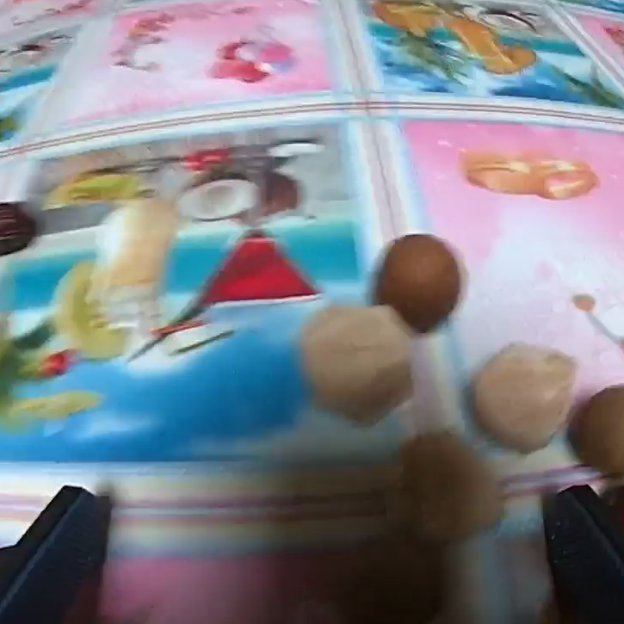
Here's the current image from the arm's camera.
| the brown ball at pixel column 417, row 282 width (real) (mm) | 21 |
| the brown ball at pixel column 417, row 282 depth estimate (mm) | 122 |
